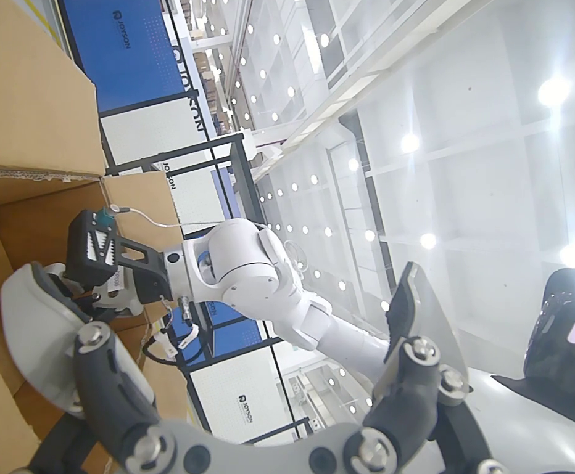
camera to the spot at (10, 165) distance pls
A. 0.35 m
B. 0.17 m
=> B. 0.17 m
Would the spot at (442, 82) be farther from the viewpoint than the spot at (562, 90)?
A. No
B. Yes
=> B. Yes
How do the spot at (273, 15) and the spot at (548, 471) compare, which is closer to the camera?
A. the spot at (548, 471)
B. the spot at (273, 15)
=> A. the spot at (548, 471)
